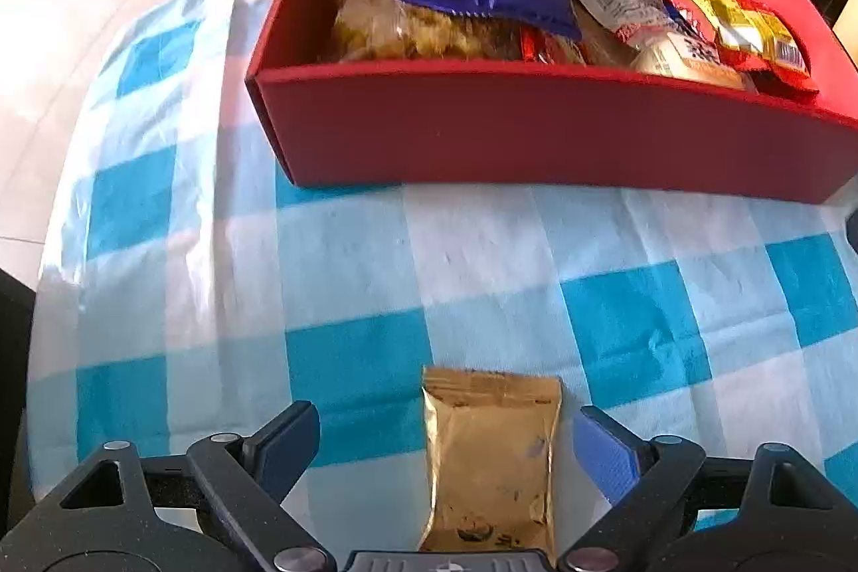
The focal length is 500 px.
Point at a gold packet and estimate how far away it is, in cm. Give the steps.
Position in the image: (489, 462)
Opposite edges: (426, 458), (554, 465)
Span in the image = √((554 - 426)² + (465 - 458)²) = 128 px
Actual span ≈ 4.4 cm
Depth = focal length × actual span / span in the image = 500 × 4.4 / 128 = 17.2 cm
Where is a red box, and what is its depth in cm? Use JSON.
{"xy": [557, 143], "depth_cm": 18.2}
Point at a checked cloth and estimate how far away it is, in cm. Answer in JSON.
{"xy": [637, 329], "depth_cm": 19.0}
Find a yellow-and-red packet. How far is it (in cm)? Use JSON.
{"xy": [743, 30], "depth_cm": 19.8}
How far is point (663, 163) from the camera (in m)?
0.19
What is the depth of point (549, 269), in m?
0.20
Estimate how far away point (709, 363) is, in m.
0.19
